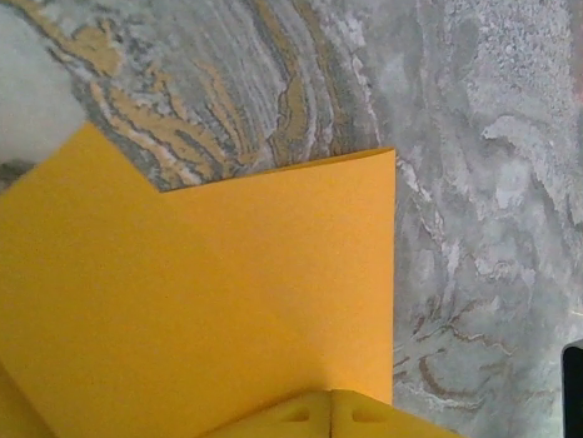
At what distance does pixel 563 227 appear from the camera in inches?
7.24

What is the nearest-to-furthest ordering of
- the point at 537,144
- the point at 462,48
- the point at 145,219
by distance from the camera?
1. the point at 145,219
2. the point at 462,48
3. the point at 537,144

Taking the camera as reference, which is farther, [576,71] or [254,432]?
[576,71]

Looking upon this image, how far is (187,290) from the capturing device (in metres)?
0.07

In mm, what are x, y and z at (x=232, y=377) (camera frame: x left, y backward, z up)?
(9, -74, -24)

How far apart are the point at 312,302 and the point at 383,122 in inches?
1.49

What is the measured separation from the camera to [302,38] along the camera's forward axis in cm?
7.8

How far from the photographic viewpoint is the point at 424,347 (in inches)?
4.79

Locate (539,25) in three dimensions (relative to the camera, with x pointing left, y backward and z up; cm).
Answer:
(-7.2, -13.9, 5.6)

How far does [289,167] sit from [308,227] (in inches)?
0.41

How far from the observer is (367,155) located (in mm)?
91

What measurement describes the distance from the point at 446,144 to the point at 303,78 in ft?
0.16

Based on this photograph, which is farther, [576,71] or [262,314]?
[576,71]

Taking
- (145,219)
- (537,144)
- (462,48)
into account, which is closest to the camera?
(145,219)

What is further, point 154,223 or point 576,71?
point 576,71

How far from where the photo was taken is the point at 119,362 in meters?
0.06

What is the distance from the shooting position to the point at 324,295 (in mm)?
87

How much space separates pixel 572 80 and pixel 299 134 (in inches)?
5.22

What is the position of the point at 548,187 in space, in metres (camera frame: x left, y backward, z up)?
(-0.089, -0.165, 0.011)

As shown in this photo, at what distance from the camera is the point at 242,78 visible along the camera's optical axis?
71mm

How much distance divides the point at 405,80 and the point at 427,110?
11 millimetres

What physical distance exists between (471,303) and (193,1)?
10.9 centimetres

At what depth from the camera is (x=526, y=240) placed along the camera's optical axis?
15.8 centimetres
